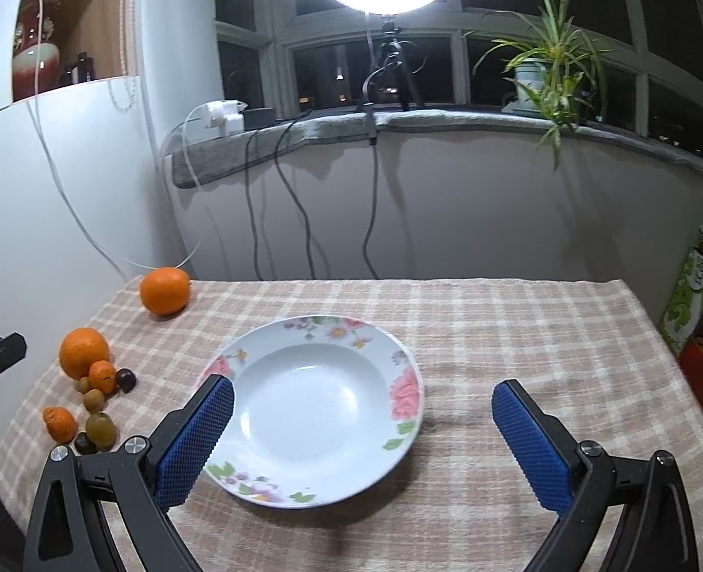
sensor-to-surface at 374,389 distance - 234 millimetres.
viewer distance to the surface at 202,223 - 603 millimetres.
depth of the surface at 333,38 - 924 millimetres.
the surface at 305,203 depth from viewpoint - 542 millimetres.
camera proximity the surface at 442,274 vs the surface at 271,309 - The surface at 271,309.
camera-to-surface at 262,222 distance - 578 millimetres.
est. distance the surface at 374,389 to the surface at 262,222 - 442 millimetres.
